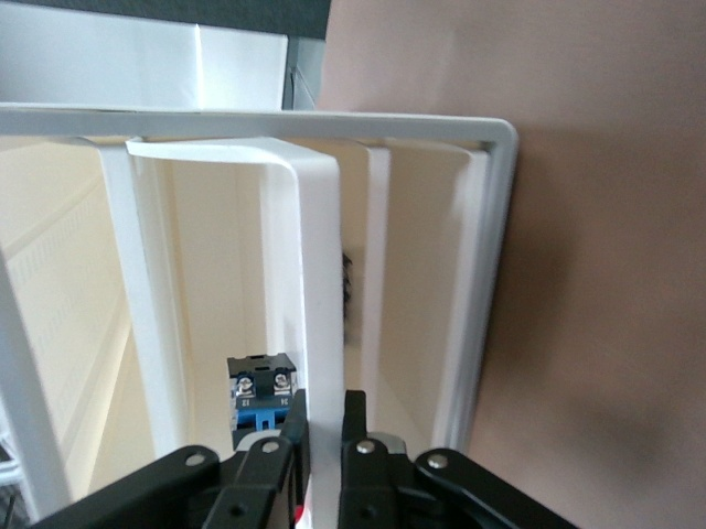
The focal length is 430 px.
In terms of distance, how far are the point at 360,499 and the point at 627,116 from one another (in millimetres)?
207

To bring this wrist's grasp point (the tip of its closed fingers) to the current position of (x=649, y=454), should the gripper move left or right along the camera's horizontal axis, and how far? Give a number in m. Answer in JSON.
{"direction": "right", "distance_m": 0.148}

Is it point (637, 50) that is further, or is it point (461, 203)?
point (461, 203)

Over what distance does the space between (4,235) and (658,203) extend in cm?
32.1

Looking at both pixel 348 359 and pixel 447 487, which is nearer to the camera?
pixel 447 487

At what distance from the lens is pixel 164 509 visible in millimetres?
98

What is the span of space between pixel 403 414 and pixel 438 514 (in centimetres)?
29.7

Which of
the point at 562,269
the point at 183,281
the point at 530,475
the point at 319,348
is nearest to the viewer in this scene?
the point at 319,348

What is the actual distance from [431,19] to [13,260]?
345mm

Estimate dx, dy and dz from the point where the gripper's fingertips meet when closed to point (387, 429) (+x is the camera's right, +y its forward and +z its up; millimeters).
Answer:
(39, 223, -83)

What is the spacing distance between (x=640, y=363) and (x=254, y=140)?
206 millimetres

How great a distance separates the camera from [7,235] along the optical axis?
225 millimetres

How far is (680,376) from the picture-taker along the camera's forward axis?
184 millimetres

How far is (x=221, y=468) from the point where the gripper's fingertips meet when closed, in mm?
57

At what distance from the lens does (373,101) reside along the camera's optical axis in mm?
480

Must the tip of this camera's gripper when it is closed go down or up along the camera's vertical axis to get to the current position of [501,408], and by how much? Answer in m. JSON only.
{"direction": "down", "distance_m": 0.037}

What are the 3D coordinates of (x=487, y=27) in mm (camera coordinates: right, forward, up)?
(89, 291, 166)

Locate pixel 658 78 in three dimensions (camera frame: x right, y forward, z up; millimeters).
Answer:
(132, 186, 83)

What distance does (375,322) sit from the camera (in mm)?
279

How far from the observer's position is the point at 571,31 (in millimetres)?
226

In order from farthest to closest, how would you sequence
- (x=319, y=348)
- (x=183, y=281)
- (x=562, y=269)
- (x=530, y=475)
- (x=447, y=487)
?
(x=183, y=281) > (x=530, y=475) > (x=562, y=269) > (x=319, y=348) > (x=447, y=487)

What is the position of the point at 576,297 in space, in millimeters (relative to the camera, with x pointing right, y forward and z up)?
(121, 234, -15)

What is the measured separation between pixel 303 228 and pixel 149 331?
0.16m

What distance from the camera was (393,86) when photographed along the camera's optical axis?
432 mm

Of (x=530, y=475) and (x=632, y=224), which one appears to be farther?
(x=530, y=475)

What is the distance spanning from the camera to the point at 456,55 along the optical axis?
326 mm

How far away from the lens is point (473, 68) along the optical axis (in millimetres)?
308
